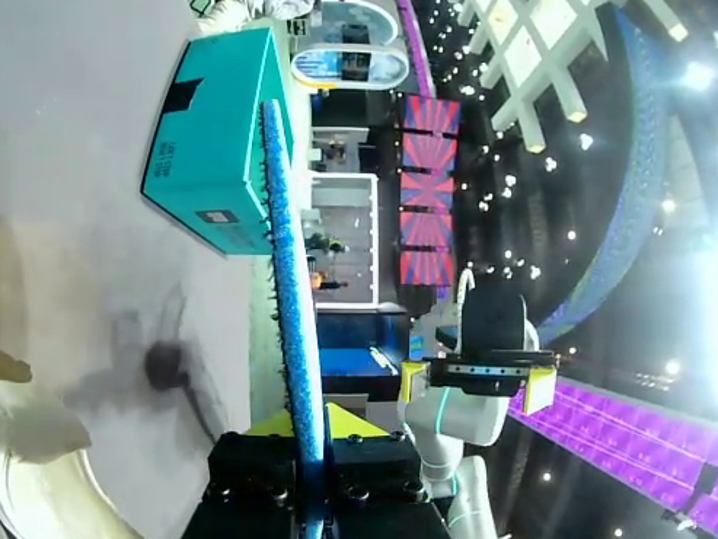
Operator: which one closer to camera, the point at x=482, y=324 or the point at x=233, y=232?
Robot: point at x=482, y=324
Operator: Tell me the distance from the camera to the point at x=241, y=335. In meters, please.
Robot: 0.758
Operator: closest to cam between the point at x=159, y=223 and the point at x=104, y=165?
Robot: point at x=104, y=165
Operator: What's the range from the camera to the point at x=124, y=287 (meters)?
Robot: 0.279
